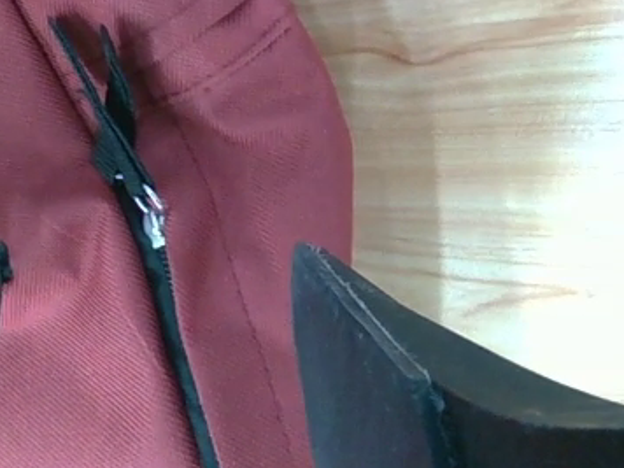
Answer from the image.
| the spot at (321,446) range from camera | 5.0 in |
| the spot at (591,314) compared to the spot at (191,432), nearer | the spot at (191,432) |
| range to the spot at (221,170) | 7.0 in |
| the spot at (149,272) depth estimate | 7.0 in |
